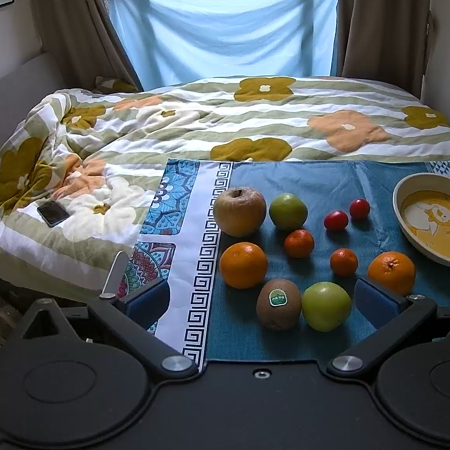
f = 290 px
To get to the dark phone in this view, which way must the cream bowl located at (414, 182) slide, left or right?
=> left
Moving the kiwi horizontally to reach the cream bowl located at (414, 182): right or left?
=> right
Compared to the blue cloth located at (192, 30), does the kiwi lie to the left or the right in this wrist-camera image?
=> right
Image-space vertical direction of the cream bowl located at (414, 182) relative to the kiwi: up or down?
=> up
